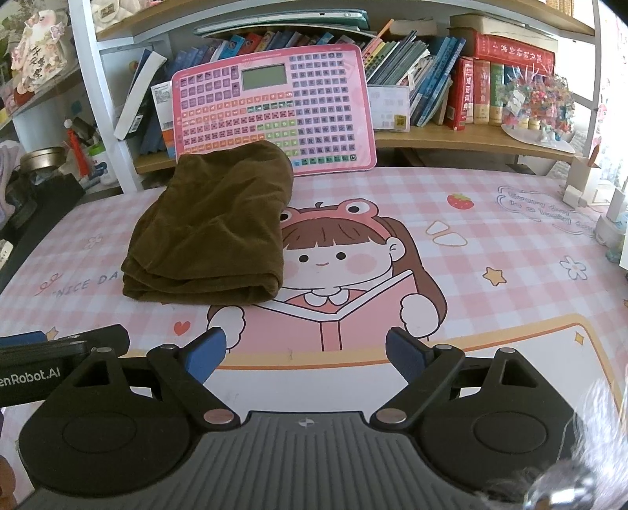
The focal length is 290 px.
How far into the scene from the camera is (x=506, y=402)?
5.2cm

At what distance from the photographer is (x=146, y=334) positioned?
23.7 centimetres

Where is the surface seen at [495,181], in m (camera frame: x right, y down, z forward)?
(0.302, -0.128, 0.381)

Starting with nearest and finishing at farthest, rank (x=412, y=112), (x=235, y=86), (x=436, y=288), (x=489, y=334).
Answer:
(x=489, y=334) → (x=436, y=288) → (x=235, y=86) → (x=412, y=112)

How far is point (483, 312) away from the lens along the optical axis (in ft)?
0.70

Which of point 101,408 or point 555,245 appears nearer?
point 101,408

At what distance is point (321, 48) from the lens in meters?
0.37

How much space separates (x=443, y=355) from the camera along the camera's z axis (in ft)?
0.27

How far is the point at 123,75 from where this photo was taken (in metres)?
0.44

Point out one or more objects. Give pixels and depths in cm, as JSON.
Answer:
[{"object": "pink keyboard-style toy board", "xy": [274, 105], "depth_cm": 39.9}, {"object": "pink checked desk mat", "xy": [490, 219], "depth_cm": 30.9}, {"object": "olive-brown garment", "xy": [214, 227], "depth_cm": 25.4}]

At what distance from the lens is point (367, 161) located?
1.374 feet

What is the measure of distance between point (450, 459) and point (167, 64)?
1.899 feet

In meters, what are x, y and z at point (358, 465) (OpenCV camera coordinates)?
(0.010, 0.036, 0.042)

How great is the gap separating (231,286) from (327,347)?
92 mm

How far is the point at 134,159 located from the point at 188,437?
591 mm

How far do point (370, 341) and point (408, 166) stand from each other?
322 mm

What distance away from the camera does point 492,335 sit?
0.20 metres

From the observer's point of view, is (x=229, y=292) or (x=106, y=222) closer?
(x=229, y=292)
